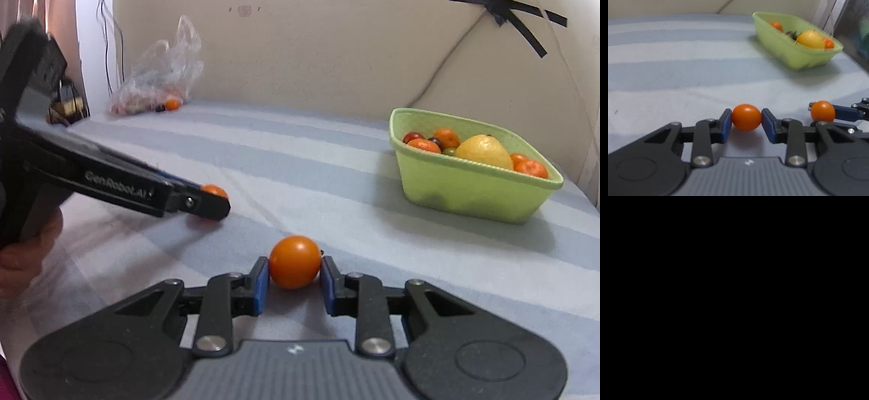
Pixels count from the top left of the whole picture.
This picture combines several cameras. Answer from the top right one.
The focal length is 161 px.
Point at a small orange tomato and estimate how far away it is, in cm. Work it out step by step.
Location: (746, 117)
Endpoints: (746, 103), (746, 131)
Size in the image = 131 - 103 = 28 px
Physical size ≈ 2.5 cm
Distance = focal length × physical size / size in the image = 161 × 2.5 / 28 = 14.4 cm
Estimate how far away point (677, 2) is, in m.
0.402
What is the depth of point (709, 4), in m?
0.449
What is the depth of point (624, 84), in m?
0.170
